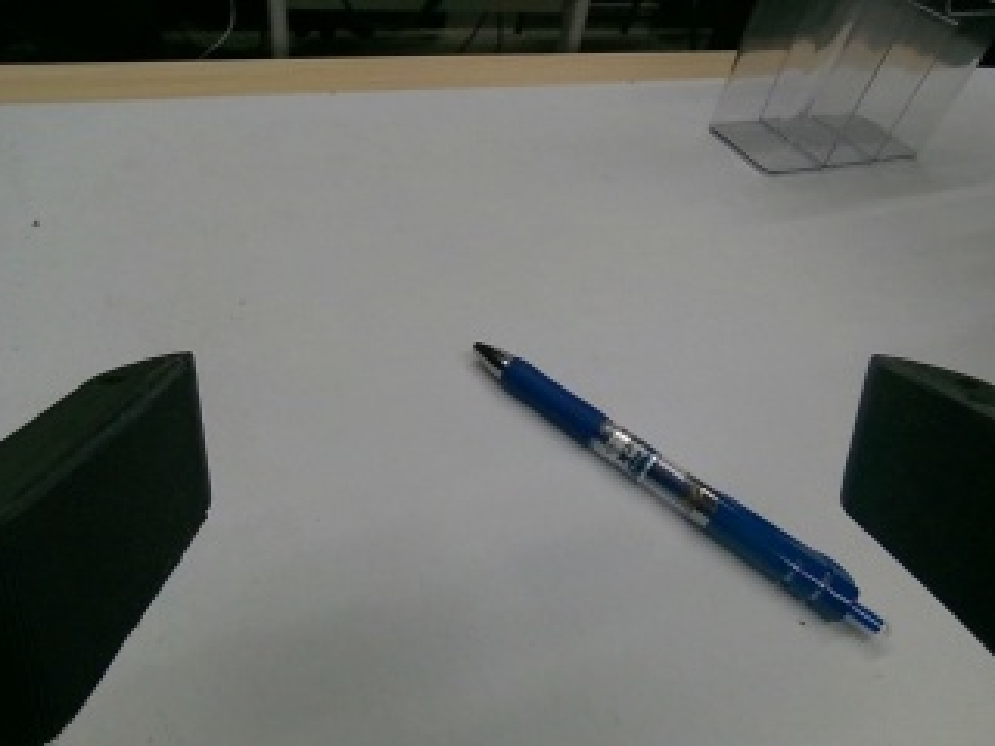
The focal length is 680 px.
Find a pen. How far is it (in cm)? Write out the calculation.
Location: (794, 567)
Opposite edges: (486, 345), (883, 629)
Size in pixels = sqrt((883 - 486)**2 + (629 - 345)**2) = 488 px
Actual size ~ 14.8 cm
Depth = focal length * actual size / size in pixels = 680 * 14.8 / 488 = 20.6 cm
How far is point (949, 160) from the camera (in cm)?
42.8
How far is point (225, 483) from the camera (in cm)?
20.0
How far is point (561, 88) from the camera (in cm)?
42.3
